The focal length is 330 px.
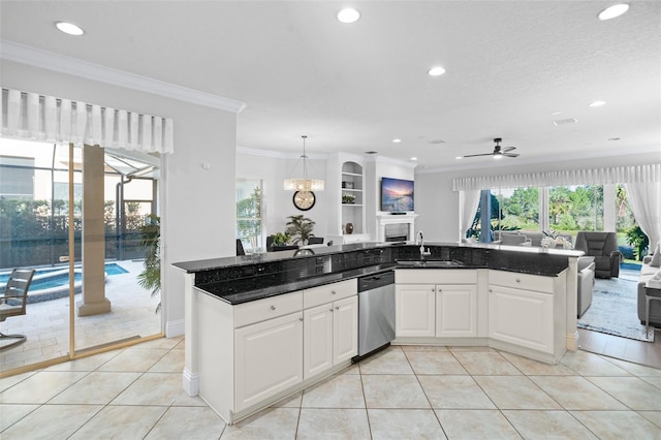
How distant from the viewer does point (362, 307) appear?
3.11 metres

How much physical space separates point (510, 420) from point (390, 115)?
3.72m

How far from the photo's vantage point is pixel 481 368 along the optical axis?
3.04m

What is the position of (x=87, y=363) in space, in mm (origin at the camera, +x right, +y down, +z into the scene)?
(-2277, 1339, 3127)

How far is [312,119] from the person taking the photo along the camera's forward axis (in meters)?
4.86

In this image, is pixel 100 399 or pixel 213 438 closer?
pixel 213 438

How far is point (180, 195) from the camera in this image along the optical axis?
12.3 feet

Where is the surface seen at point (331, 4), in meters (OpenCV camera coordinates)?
(0.00, -1.40, 2.17)

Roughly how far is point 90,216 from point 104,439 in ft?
7.08

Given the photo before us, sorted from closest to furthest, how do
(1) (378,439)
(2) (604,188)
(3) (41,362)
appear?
(1) (378,439) → (3) (41,362) → (2) (604,188)

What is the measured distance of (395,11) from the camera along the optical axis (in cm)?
226

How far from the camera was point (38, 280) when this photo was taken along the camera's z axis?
3119 millimetres

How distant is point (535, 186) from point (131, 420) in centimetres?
915

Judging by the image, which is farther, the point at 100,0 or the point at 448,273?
the point at 448,273

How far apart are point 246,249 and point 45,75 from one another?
4.74 m

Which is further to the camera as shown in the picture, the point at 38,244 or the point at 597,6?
the point at 38,244

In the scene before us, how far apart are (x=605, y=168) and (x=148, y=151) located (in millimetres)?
8964

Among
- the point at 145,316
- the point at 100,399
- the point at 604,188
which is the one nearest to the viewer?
the point at 100,399

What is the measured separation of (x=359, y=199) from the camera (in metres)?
8.38

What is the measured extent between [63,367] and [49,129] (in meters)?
2.14

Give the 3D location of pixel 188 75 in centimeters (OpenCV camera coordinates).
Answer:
(-142, -144, 334)

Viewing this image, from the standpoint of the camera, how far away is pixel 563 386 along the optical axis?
107 inches

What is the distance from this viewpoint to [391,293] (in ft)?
11.3
